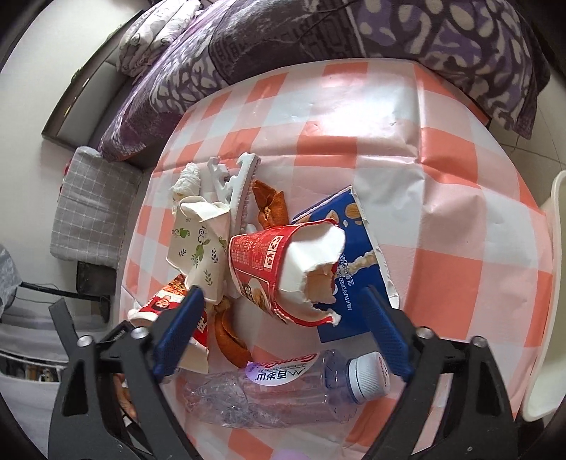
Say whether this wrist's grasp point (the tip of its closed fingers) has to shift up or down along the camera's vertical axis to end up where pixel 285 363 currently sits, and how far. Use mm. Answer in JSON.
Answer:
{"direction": "down", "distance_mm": 53}

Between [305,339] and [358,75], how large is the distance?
274mm

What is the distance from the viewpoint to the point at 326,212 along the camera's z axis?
0.505 feet

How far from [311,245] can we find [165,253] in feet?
0.88

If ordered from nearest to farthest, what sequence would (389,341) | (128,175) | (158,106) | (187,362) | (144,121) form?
(389,341)
(187,362)
(158,106)
(144,121)
(128,175)

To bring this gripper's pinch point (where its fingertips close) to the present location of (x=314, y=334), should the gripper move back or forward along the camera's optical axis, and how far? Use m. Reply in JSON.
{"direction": "forward", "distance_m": 0.028}

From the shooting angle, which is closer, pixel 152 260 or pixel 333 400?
pixel 333 400

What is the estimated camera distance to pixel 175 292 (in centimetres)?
18.5

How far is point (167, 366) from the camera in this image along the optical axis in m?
0.06

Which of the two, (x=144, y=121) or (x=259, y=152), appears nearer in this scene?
(x=259, y=152)

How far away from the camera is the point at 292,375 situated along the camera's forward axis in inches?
4.46

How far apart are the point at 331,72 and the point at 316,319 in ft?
0.87

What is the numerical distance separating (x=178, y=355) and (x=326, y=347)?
114 millimetres

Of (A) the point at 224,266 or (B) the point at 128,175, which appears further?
(B) the point at 128,175

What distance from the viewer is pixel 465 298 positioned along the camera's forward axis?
10.4 centimetres

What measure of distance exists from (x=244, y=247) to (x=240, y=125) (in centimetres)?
18.7

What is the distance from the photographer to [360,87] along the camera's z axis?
0.18 m

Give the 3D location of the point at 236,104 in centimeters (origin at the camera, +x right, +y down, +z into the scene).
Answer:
(-6.9, -19.0, 28.2)

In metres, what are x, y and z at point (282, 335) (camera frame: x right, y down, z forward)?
(0.000, 0.089, 0.170)

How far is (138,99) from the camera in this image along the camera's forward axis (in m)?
0.52

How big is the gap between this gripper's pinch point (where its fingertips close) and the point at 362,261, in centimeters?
5.2

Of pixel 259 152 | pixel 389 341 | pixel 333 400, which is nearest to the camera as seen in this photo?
pixel 389 341

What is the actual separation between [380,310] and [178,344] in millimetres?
90

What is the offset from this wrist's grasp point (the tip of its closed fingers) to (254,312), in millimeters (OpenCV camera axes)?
(-28, 38, 61)

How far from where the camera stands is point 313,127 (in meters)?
0.19

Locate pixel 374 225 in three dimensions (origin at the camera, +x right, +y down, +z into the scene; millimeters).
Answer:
(67, -4, 149)

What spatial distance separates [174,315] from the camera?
0.08 meters
